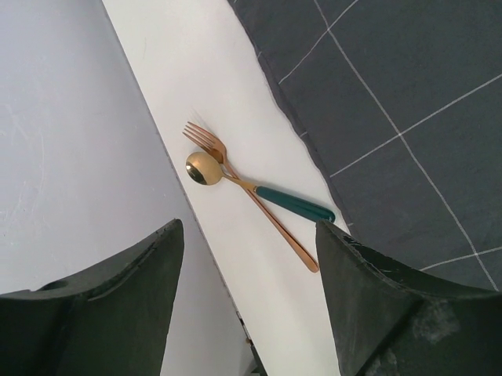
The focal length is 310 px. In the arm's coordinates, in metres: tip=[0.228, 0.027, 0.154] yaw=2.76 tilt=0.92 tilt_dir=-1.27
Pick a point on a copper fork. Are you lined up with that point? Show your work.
Copper fork: at (202, 139)
Spot straight below the gripper: (357, 183)
Error right in the picture ≈ -0.188 m
Error up in the picture ≈ 0.032 m
Picture right, in the arm's axes = (cos(yaw), sin(yaw)) = (cos(2.76), sin(2.76)) = (-0.928, 0.372)
Picture up, in the arm's axes = (-sin(yaw), cos(yaw)) = (-0.372, -0.928)
Move = error right × picture right + error up × picture up = -0.188 × (-0.928, 0.372) + 0.032 × (-0.372, -0.928) = (0.163, -0.100) m
New position = tip + move = (0.228, 0.027) + (0.163, -0.100) = (0.391, -0.073) m
Distance to move = √(0.163² + (-0.100)²) = 0.191 m
Lined up (within 0.02 m)? 0.191 ≥ 0.02, so no
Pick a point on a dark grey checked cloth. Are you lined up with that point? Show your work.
Dark grey checked cloth: at (387, 85)
Spot straight below the gripper: (357, 183)
Error right in the picture ≈ 0.020 m
Error up in the picture ≈ 0.076 m
Picture right, in the arm's axes = (cos(yaw), sin(yaw)) = (cos(2.76), sin(2.76)) = (-0.928, 0.372)
Picture up, in the arm's axes = (-sin(yaw), cos(yaw)) = (-0.372, -0.928)
Move = error right × picture right + error up × picture up = 0.020 × (-0.928, 0.372) + 0.076 × (-0.372, -0.928) = (-0.047, -0.063) m
New position = tip + move = (0.228, 0.027) + (-0.047, -0.063) = (0.181, -0.036) m
Distance to move = √((-0.047)² + (-0.063)²) = 0.079 m
Lined up (within 0.02 m)? 0.079 ≥ 0.02, so no
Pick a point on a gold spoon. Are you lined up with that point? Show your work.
Gold spoon: at (202, 168)
Spot straight below the gripper: (357, 183)
Error right in the picture ≈ -0.170 m
Error up in the picture ≈ 0.001 m
Picture right, in the arm's axes = (cos(yaw), sin(yaw)) = (cos(2.76), sin(2.76)) = (-0.928, 0.372)
Picture up, in the arm's axes = (-sin(yaw), cos(yaw)) = (-0.372, -0.928)
Move = error right × picture right + error up × picture up = -0.170 × (-0.928, 0.372) + 0.001 × (-0.372, -0.928) = (0.157, -0.064) m
New position = tip + move = (0.228, 0.027) + (0.157, -0.064) = (0.385, -0.037) m
Distance to move = √(0.157² + (-0.064)²) = 0.170 m
Lined up (within 0.02 m)? 0.170 ≥ 0.02, so no
